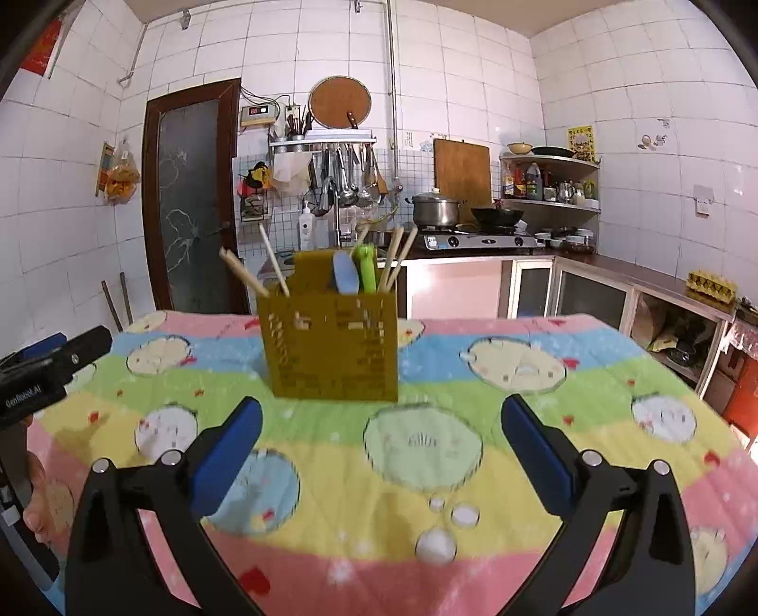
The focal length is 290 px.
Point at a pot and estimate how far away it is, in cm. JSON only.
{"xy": [432, 210], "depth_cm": 135.8}
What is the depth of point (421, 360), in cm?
40.1
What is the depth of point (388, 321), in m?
0.293
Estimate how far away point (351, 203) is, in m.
1.514
